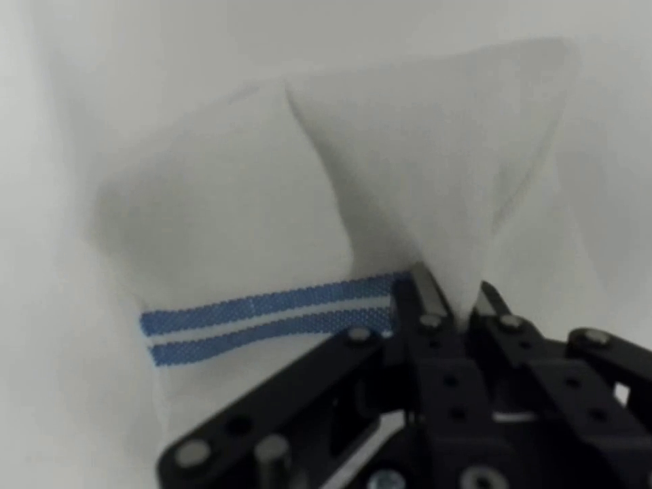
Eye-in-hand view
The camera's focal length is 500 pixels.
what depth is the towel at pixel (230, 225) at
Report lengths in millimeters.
Looks like 164 mm.
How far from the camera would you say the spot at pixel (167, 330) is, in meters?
It's about 0.170 m away.
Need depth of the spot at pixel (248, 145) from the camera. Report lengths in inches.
It's 6.3 in away.
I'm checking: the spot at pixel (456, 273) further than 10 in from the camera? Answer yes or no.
No
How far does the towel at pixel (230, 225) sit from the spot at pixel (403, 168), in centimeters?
About 5.8 cm apart.
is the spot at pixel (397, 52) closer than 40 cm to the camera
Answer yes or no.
Yes
